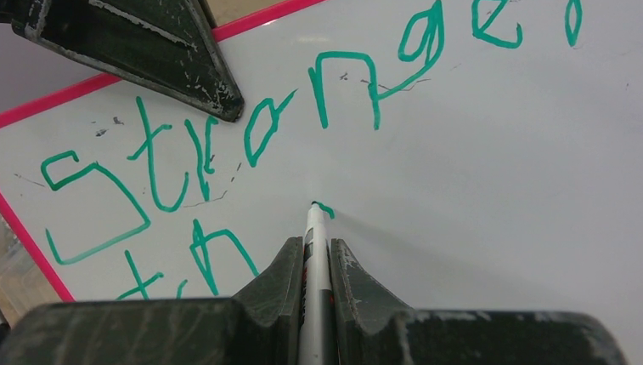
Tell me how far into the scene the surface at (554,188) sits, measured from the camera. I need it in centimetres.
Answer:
18.3
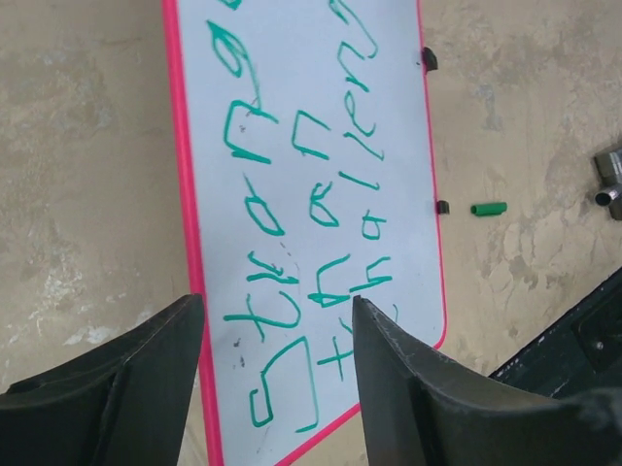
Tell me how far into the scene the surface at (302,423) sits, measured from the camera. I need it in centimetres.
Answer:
24.0
